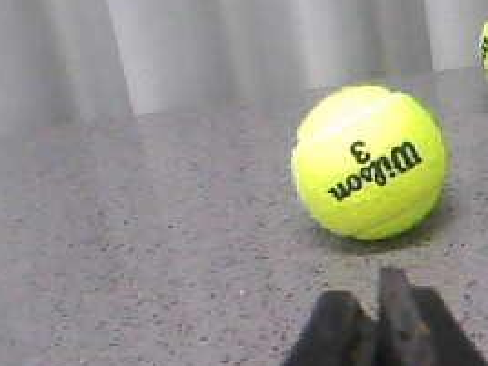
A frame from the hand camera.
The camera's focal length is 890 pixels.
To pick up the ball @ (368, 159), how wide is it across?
The width of the ball @ (368, 159) is 2.6 inches.
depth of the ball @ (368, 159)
The z-distance from the camera to the ball @ (368, 159) is 14.4 inches.
